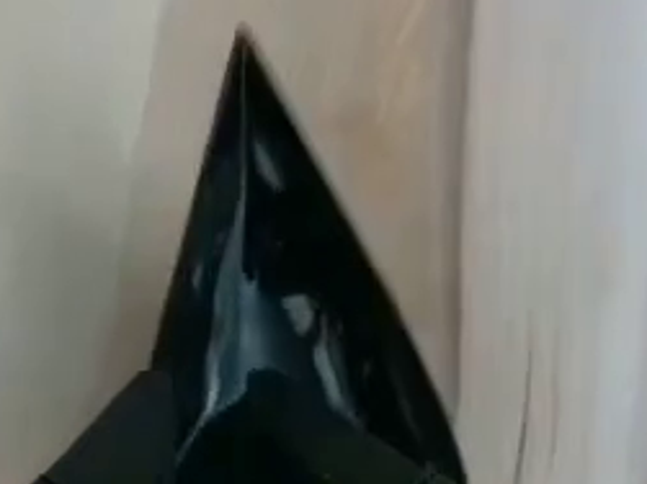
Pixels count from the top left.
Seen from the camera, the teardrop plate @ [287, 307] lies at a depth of 11.1 centimeters.
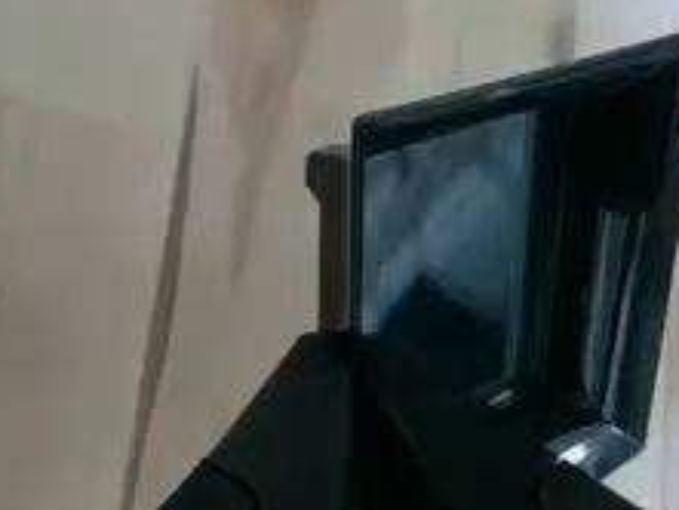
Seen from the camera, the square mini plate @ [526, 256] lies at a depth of 11.7 centimeters.
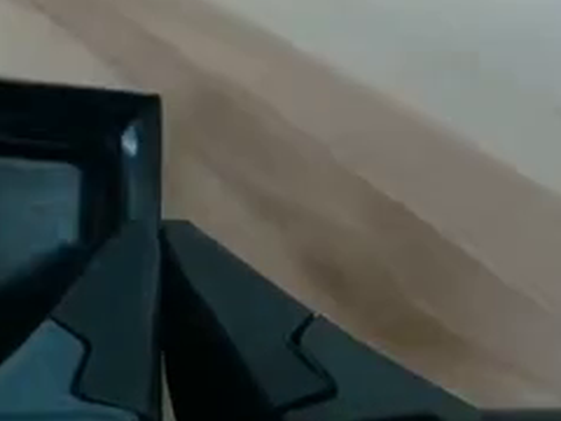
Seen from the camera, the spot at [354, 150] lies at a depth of 12.3 centimeters.
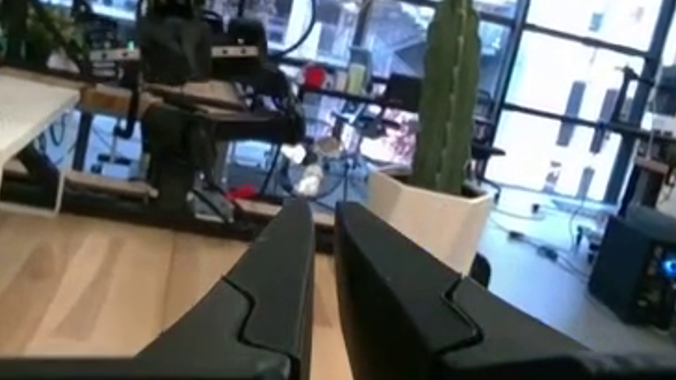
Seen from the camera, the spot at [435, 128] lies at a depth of 69.3 centimeters.
